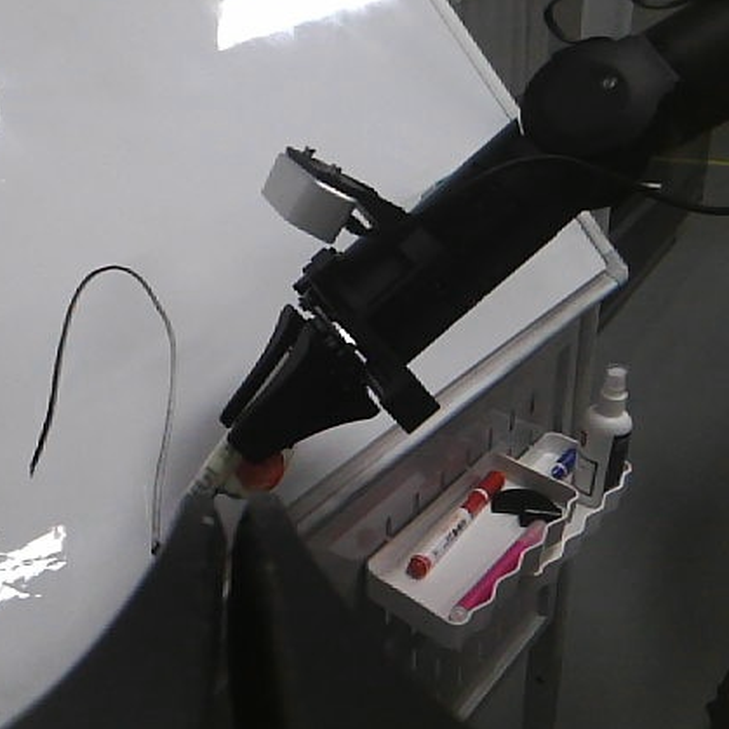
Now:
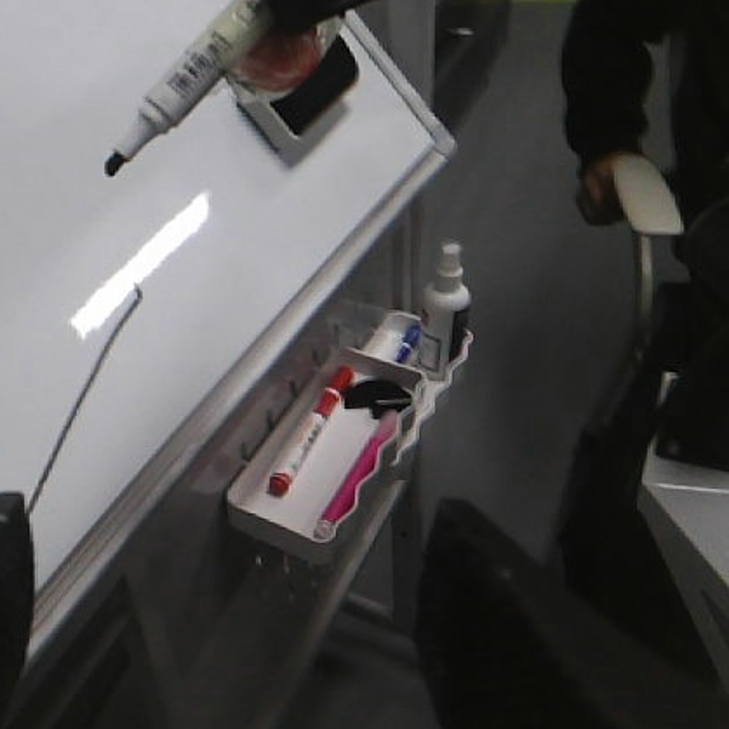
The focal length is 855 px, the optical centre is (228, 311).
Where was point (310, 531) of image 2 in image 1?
[445, 614]
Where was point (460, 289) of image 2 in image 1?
[622, 415]
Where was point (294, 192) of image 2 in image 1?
hidden
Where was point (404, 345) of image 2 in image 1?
[559, 465]
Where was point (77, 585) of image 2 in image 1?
hidden
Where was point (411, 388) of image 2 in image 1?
[562, 504]
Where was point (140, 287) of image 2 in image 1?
hidden
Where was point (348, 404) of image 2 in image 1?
[497, 508]
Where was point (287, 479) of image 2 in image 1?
[428, 563]
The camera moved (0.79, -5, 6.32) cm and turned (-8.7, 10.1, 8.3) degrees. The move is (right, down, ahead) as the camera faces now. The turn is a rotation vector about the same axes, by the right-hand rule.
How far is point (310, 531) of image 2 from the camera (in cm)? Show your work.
Match in image 1: (445, 614)
Lens distortion: small
Without the rotation = (445, 614) rotated by (8.7, -10.1, -8.3) degrees = (314, 446)
Shift in y = 446 - 531 = -85 px
Pixels from centre = 446 - 311 = 135 px
Depth = (focal length * move down - pixels from centre * move ahead) / shift = (855 * (-5) - 135 * 6.32) / (-85) = (-4275 - 853.2) / (-85) = -5128.2 / (-85) = 60.3 cm
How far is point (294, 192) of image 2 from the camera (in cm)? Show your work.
Match in image 1: hidden, so can't triangulate
Estimated depth: about 59.7 cm
